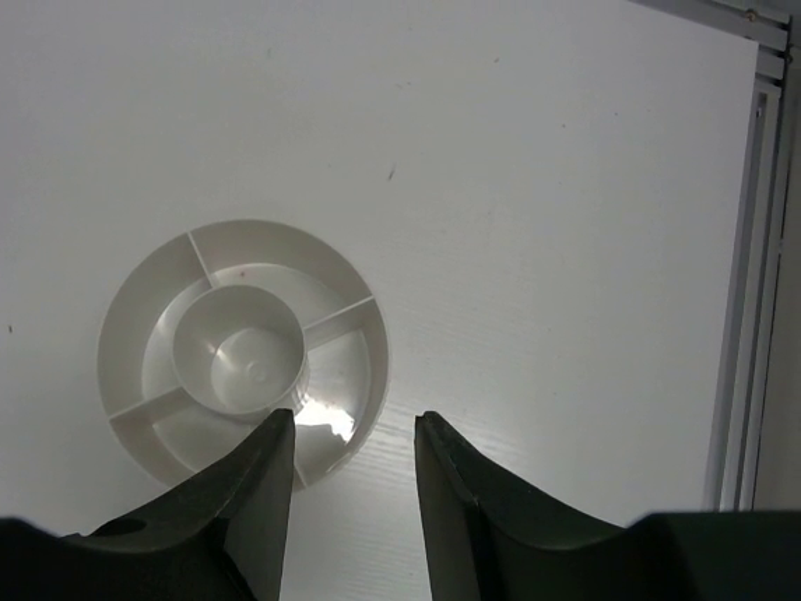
Could you work out how far sideways the hand needs to shift to line up with the round white dish seen at (x=137, y=322)? (Unit: centimetres) Roughly is fine.
That's 12 cm left.

Measured only along the gripper's pointing direction, how far away from the fingertips is the round white dish seen at (x=137, y=322)? (Unit: centimetres) Roughly is fine.
Estimated 12 cm.

